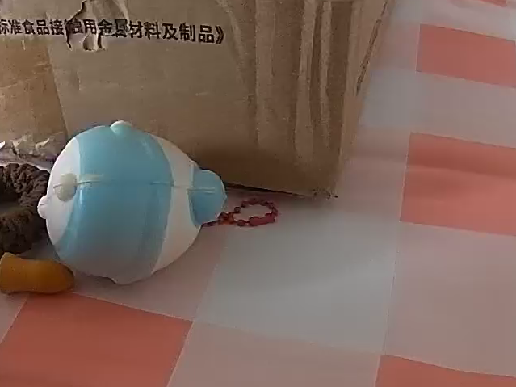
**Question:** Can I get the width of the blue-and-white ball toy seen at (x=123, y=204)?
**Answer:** Probably around 4.5 centimetres.

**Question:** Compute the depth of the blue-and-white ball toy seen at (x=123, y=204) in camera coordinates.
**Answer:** 15.4 centimetres from the camera.

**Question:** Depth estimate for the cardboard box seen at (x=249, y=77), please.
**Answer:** Its depth is about 16.8 centimetres.

